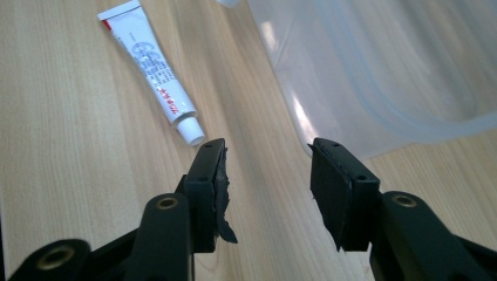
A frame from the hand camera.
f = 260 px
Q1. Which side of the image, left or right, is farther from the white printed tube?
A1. right

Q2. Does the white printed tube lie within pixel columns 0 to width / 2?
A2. yes

